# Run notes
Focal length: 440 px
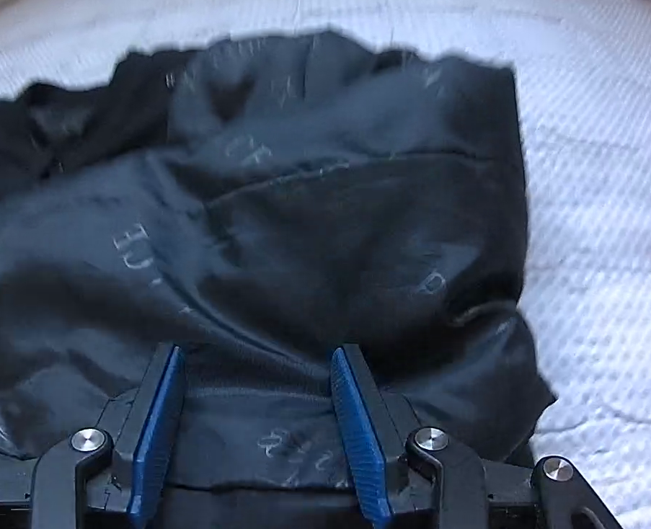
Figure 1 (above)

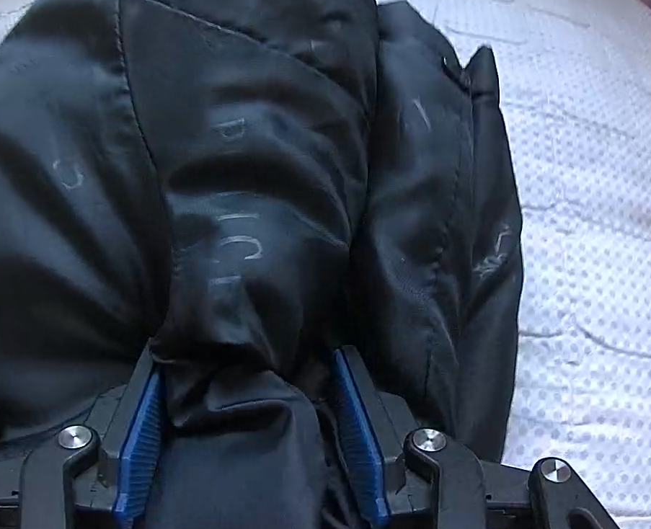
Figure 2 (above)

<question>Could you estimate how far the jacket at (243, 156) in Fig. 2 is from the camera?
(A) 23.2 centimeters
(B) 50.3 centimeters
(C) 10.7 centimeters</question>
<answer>C</answer>
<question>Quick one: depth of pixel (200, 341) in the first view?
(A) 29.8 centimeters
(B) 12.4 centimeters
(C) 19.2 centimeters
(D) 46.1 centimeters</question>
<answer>B</answer>
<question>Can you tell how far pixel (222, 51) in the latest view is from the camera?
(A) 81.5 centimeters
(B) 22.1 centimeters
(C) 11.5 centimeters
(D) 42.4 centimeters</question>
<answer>C</answer>
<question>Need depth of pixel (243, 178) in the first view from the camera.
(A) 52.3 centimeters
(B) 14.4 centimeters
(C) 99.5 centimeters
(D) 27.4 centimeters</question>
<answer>B</answer>
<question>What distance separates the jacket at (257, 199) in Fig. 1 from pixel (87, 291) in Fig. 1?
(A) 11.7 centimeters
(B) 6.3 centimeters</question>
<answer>B</answer>
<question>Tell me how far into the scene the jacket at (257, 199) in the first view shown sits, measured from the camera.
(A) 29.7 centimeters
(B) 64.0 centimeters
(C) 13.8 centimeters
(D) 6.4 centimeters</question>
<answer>C</answer>
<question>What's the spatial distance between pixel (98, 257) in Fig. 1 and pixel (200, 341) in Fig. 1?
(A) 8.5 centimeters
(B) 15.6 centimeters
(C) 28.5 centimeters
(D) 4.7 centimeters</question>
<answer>D</answer>
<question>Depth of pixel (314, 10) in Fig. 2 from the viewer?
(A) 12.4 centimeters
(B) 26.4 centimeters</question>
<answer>A</answer>
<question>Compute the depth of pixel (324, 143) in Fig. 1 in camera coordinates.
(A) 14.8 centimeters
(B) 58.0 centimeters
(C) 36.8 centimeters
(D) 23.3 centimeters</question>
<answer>A</answer>
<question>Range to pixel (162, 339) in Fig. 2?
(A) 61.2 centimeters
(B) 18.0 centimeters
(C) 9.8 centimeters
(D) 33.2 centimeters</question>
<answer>C</answer>
